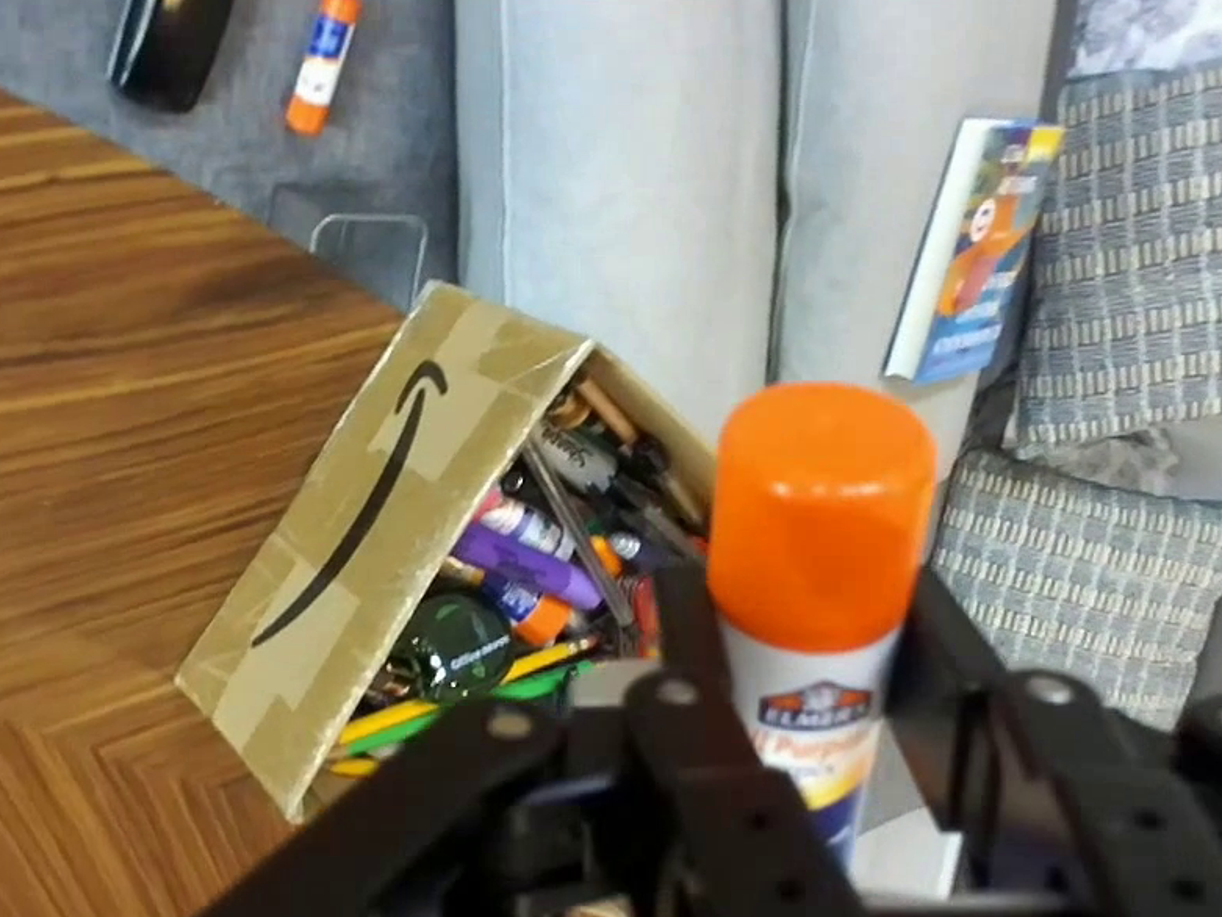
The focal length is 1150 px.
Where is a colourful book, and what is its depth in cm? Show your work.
Location: (977, 252)
Edges: (934, 384), (1016, 119)
Size in the image = √((1016 - 934)² + (384 - 119)²) = 277 px
Actual size ≈ 28.0 cm
Distance from the camera = focal length · actual size / size in the image = 1150 · 28.0 / 277 = 116.2 cm
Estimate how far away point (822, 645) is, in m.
0.149
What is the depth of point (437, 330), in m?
0.469
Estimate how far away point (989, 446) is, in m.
1.906
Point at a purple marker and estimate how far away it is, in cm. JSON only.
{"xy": [521, 562], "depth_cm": 47.5}
